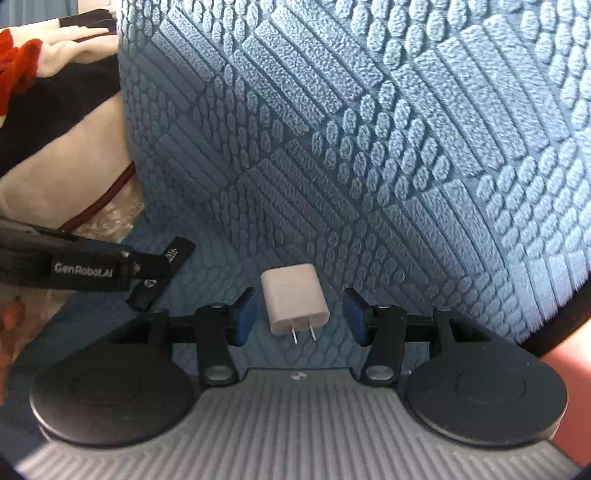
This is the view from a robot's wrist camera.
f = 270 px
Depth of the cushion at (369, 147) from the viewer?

about 13.1cm

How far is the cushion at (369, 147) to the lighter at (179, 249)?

about 19.0cm

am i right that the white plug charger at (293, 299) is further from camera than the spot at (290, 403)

yes

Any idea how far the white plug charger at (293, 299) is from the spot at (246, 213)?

about 7.2cm

